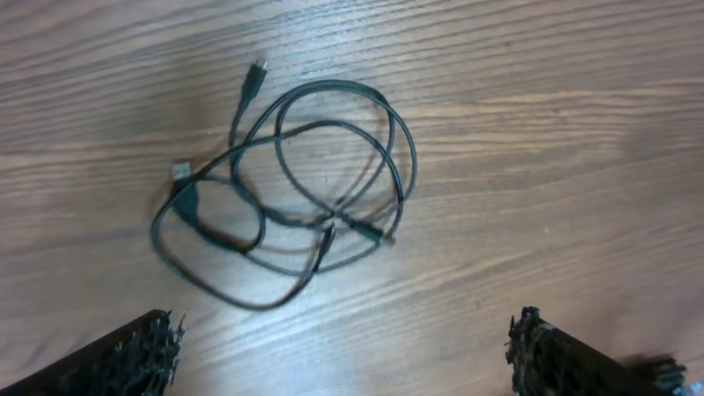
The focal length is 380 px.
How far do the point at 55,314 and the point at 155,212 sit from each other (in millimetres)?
123

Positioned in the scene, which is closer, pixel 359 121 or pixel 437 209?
pixel 359 121

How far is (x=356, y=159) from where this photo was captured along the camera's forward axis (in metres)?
0.332

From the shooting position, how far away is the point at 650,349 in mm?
501

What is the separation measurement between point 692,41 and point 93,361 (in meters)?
0.516

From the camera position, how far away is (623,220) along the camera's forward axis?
42.3 cm

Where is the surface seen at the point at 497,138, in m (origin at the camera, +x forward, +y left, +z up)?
(0.356, -0.135, 0.055)

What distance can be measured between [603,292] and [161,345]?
0.502 m

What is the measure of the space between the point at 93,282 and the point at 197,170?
13.0 cm

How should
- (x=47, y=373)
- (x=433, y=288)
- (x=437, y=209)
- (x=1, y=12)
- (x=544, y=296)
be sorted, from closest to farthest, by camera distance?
1. (x=47, y=373)
2. (x=1, y=12)
3. (x=437, y=209)
4. (x=433, y=288)
5. (x=544, y=296)

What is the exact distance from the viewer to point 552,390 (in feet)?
0.267

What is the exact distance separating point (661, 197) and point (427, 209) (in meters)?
0.278

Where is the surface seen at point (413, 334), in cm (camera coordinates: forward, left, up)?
(40.7, -6.6, -14.4)

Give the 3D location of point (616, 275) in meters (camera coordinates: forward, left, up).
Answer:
(0.446, -0.309, -0.090)

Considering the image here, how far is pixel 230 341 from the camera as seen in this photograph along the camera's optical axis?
1.182ft

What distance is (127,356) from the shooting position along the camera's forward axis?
7.6cm

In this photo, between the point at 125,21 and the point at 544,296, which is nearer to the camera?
the point at 125,21

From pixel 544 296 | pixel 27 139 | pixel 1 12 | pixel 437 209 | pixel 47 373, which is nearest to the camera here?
pixel 47 373

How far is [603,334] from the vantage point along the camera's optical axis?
1.551 feet

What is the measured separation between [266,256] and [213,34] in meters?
0.185

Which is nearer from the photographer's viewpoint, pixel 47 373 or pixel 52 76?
pixel 47 373

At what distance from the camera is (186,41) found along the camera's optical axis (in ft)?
0.904

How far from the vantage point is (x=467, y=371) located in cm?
44.1
